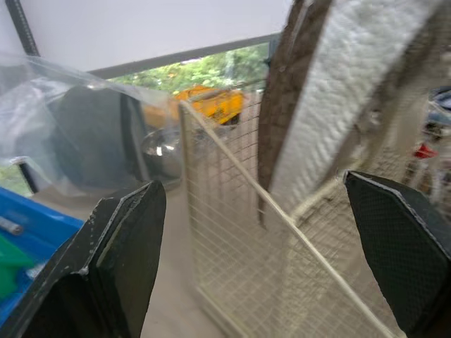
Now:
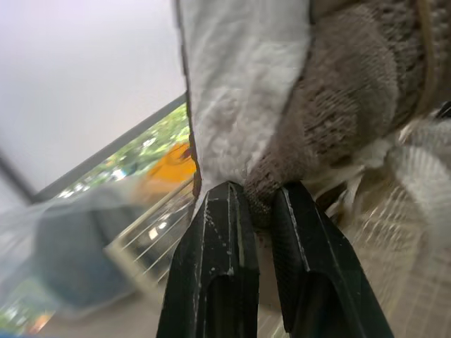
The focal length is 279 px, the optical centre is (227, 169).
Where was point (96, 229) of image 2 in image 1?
[125, 118]
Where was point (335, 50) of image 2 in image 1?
out of view
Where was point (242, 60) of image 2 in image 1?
out of view
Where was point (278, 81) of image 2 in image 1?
out of view
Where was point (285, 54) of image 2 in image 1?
out of view
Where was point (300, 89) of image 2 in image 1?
out of view
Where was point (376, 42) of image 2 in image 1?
out of view
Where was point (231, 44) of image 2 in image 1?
out of view
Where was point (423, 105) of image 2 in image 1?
out of view
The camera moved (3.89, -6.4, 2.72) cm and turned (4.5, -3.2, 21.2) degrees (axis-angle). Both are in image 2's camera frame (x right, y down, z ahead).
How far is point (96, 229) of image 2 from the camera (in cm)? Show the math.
Match in image 1: (125, 118)
Lens distortion: small
Without the rotation = (125, 118) rotated by (-4.5, 3.2, -21.2) degrees = (135, 177)
Parallax in y = 177 - 229 = -52 px
Pixels from centre = 177 - 169 = 8 px
Depth = (focal length · move down - pixels from centre · move ahead) / parallax = (279 · (-6.4) - 8 · 2.72) / (-52) = (-1785.6 - 21.76) / (-52) = -1807.36 / (-52) = 34.8 cm
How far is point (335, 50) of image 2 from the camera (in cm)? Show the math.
Match in image 1: out of view, so can't triangulate
Estimated depth ≈ 6.7 cm
